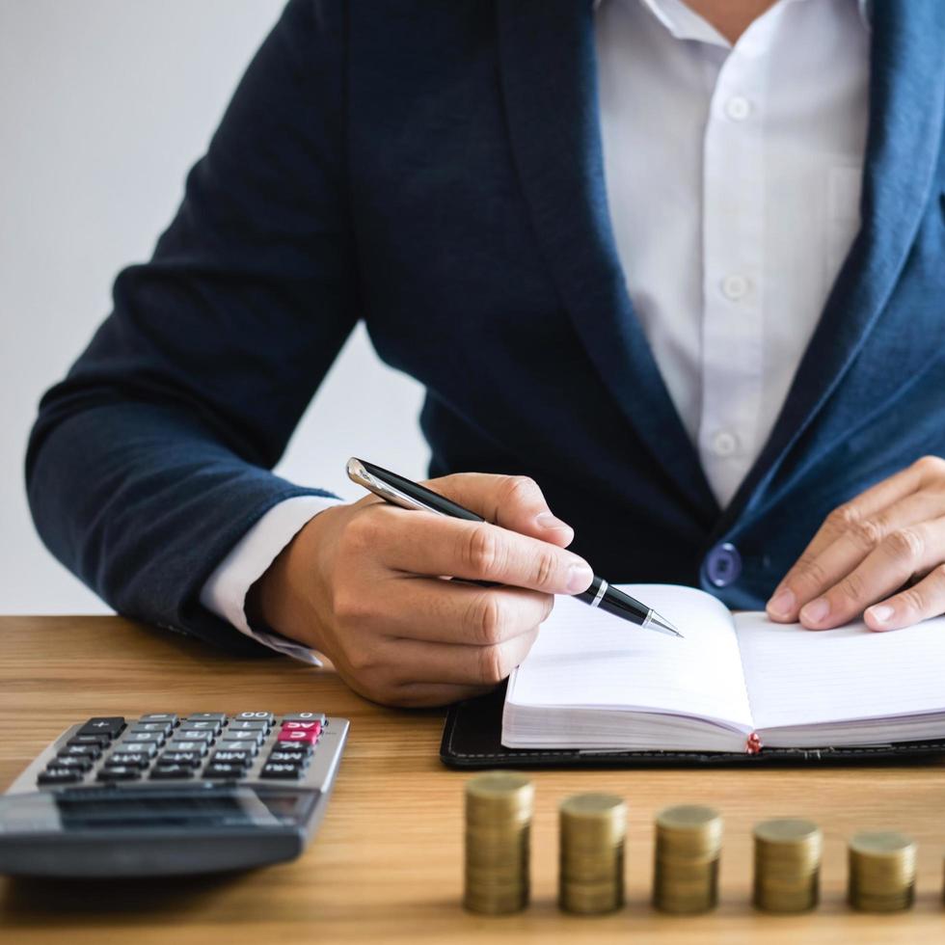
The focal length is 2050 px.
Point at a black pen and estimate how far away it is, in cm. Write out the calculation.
Location: (449, 507)
Opposite edges: (347, 462), (682, 634)
Size in pixels = sqrt((682 - 347)^2 + (634 - 462)^2) = 377 px
Actual size: about 15.0 cm
Depth = focal length * actual size / size in pixels = 2050 * 15.0 / 377 = 81.6 cm
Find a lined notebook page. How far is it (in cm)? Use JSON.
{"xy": [855, 670], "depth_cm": 80.0}
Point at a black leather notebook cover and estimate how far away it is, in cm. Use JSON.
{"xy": [489, 751], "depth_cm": 75.6}
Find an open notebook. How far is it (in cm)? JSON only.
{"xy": [741, 682], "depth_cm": 79.7}
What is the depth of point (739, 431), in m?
1.090
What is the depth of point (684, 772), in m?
0.746
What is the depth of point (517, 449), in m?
1.095
